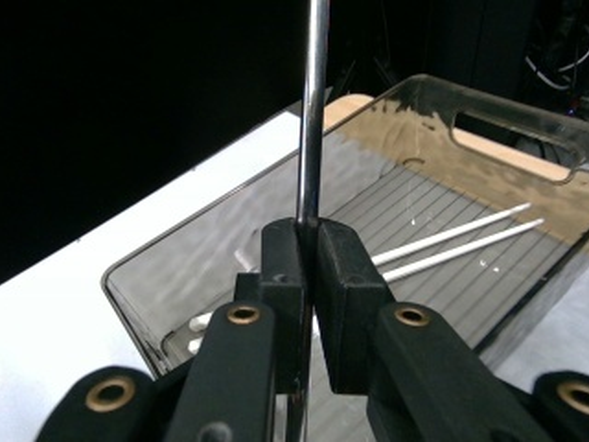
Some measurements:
Which one is closer to the lens, the spot at (446, 63) or the spot at (6, 172), in this image?
the spot at (6, 172)
Need depth of the spot at (534, 113) from the camera. [centimetres]
about 25.2cm
which of the spot at (179, 162) and the spot at (378, 221) does the camera see from farther away
the spot at (179, 162)
Estimate depth: the spot at (17, 194). [centimetres]
about 36.6cm
